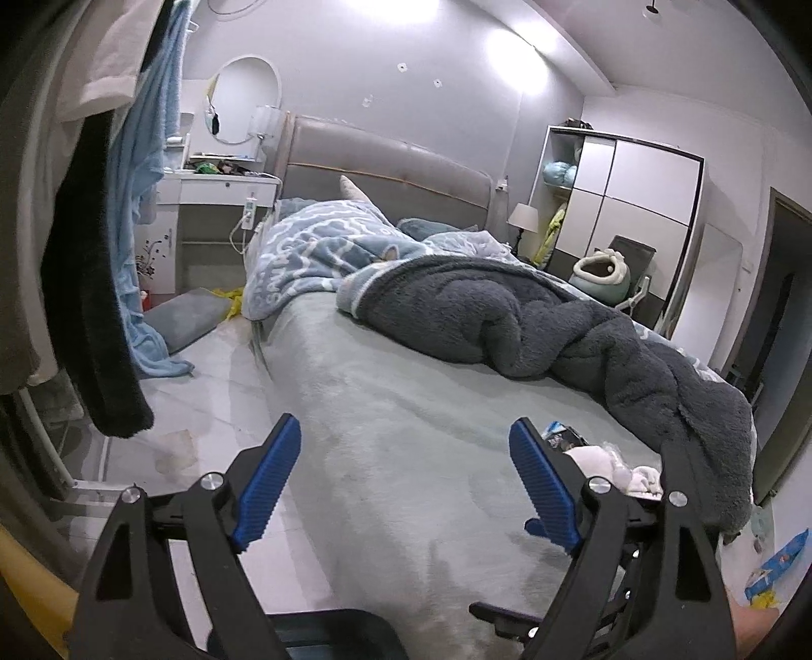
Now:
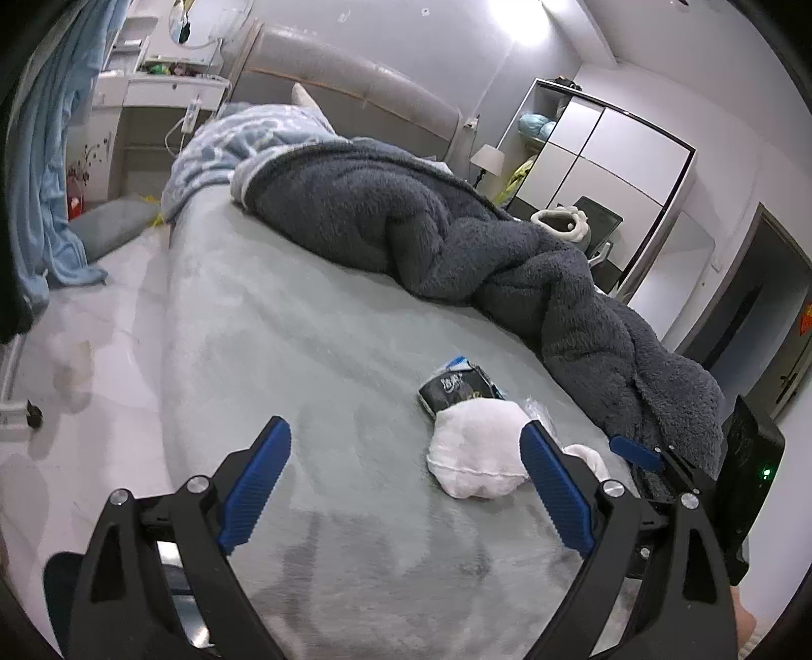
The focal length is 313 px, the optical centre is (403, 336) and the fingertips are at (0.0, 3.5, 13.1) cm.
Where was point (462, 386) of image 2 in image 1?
[562, 442]
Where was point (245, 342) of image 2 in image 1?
[413, 437]
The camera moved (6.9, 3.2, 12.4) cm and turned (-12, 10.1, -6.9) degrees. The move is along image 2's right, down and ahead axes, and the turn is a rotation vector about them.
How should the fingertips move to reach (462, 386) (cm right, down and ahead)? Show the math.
In image 1: (562, 442)
Lens distortion: too large to triangulate
Depth by eye ~ 24.9 cm
Right of the camera ~ 4.8 cm
Down from the camera ~ 4.1 cm
Offset = (right, down, depth) - fingertips = (4.8, 4.1, 24.9) - (0.0, 3.5, 13.1) = (4.8, 0.6, 11.8) cm
Between the fingers? no
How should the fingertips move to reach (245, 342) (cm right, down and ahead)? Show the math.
In image 1: (413, 437)
Lens distortion: too large to triangulate
Depth by eye ~ 23.6 cm
Right of the camera ~ -13.0 cm
Down from the camera ~ 0.6 cm
Offset = (right, down, depth) - fingertips = (-13.0, 0.6, 23.6) - (0.0, 3.5, 13.1) = (-13.0, -2.9, 10.5) cm
Between the fingers? no
